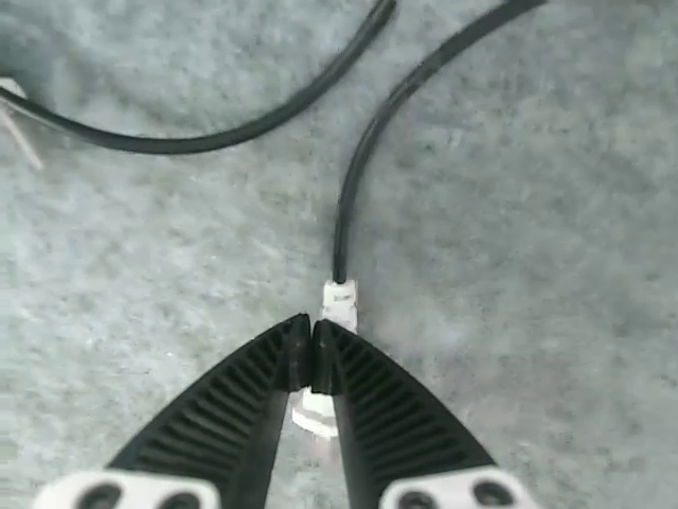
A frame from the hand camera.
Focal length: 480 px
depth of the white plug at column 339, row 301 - 12.7cm
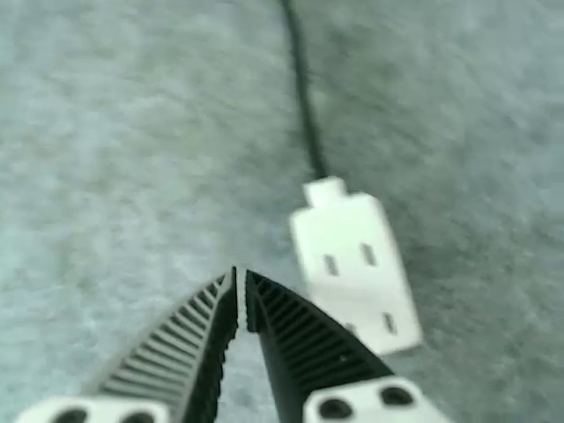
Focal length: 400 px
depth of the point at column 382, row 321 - 12.0cm
